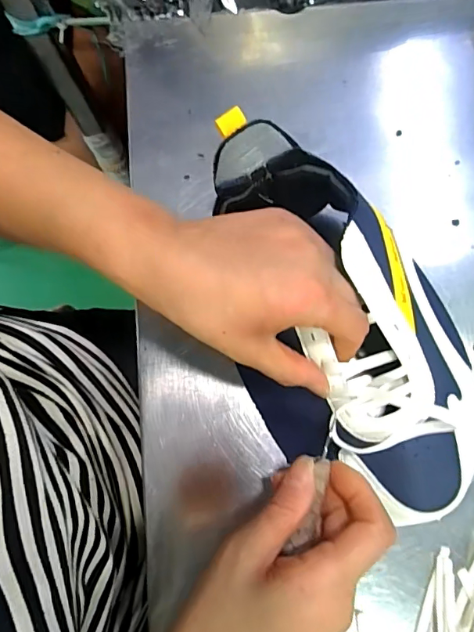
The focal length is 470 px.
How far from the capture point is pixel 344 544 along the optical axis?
0.21 m

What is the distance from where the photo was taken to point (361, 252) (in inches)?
10.06

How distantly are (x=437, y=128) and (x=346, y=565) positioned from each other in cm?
32.1

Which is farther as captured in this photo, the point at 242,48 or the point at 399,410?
the point at 242,48

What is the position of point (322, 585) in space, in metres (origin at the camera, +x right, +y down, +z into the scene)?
(0.036, 0.114, 0.194)

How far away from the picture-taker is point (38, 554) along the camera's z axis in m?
0.19

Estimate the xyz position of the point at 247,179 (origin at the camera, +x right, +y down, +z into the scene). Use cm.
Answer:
(0.7, -8.3, 28.8)

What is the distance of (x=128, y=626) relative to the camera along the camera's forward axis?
34.7 centimetres

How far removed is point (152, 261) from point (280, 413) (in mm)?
134

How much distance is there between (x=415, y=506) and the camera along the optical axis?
26.7 cm

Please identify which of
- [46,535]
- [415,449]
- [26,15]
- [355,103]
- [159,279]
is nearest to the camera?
[46,535]

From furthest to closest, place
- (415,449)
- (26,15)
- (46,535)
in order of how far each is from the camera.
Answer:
1. (26,15)
2. (415,449)
3. (46,535)

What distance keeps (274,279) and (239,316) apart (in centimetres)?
2.5

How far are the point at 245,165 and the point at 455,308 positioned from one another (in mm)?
177

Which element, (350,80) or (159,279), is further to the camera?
(350,80)

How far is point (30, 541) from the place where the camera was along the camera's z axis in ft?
0.61

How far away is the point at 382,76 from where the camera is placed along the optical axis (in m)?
0.37

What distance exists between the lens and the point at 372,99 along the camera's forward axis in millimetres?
369

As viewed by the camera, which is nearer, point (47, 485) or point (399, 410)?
point (47, 485)

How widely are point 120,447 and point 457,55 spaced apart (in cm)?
41.6

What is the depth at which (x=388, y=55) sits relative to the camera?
37.8cm

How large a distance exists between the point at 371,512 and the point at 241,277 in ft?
0.42

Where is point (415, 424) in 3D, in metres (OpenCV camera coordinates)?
(0.103, 0.062, 0.263)
